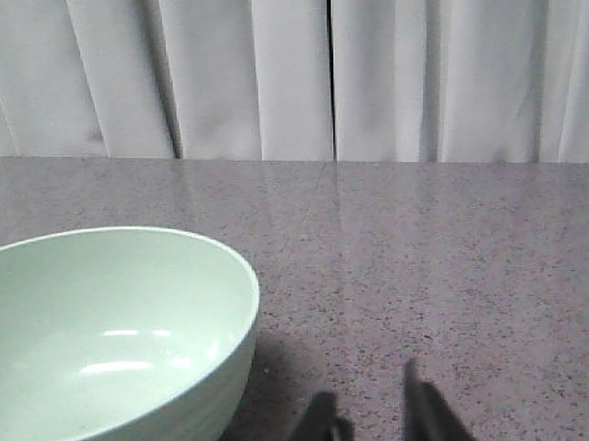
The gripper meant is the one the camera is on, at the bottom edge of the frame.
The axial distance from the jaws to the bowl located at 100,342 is 27.6 centimetres.
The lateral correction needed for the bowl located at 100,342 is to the left.
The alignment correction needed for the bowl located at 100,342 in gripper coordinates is 17.4 centimetres left and 12.8 centimetres down.
